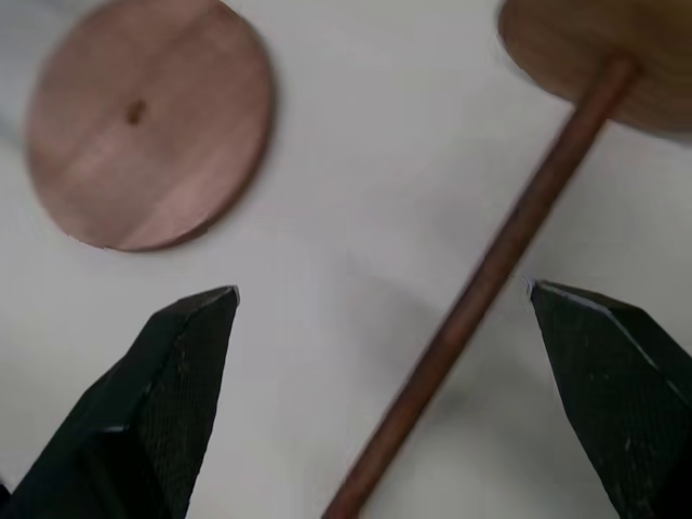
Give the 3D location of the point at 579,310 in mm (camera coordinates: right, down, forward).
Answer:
(47, 10, 83)

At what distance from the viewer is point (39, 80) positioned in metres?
0.227

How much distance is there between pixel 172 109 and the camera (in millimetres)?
209

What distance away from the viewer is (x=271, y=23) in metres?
0.212

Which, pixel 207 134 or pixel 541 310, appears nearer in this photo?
pixel 541 310

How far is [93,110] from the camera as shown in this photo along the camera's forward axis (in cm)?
21.8

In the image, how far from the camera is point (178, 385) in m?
0.068

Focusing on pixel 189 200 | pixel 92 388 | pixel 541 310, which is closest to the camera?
pixel 92 388

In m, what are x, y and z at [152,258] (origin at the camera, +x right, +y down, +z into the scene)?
(-0.094, 0.000, 0.214)

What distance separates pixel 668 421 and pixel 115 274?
0.743 feet

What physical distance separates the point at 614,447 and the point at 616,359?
0.58 inches

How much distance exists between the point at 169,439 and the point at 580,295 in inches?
3.14

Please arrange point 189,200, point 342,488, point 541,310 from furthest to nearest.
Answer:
point 189,200, point 342,488, point 541,310

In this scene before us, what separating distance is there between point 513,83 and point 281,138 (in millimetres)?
104

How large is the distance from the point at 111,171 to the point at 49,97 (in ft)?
0.194

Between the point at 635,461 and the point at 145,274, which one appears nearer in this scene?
the point at 635,461

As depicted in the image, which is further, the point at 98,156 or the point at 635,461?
the point at 98,156

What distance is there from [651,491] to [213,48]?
0.227m

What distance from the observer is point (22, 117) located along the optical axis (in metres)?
0.239

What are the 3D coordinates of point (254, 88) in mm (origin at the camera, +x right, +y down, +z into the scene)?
(-41, -82, 204)

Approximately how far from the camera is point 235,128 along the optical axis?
203 millimetres

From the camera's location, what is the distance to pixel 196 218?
0.666 ft

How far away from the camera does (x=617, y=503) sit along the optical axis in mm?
69
